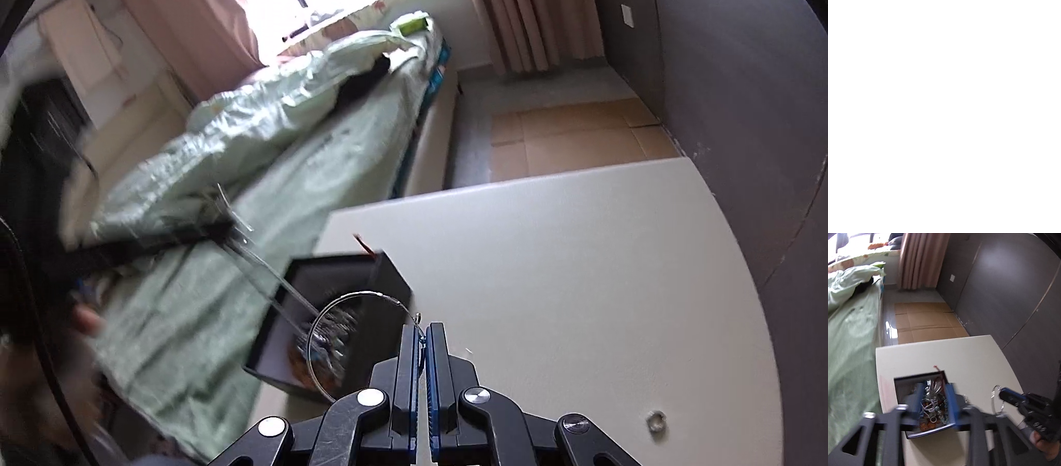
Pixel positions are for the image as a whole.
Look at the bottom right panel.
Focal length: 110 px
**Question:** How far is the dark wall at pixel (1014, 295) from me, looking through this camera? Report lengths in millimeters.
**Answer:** Its depth is about 572 mm.

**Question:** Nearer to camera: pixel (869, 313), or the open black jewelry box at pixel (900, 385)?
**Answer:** Going with the open black jewelry box at pixel (900, 385).

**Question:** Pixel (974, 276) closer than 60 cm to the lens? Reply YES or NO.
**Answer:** NO

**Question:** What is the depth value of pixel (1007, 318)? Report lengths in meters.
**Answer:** Somewhere near 0.672 m.

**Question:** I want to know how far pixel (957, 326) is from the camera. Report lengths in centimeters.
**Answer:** That's 113.5 cm.

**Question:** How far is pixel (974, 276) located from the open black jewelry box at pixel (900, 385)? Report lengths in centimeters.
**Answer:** Roughly 107.0 cm.

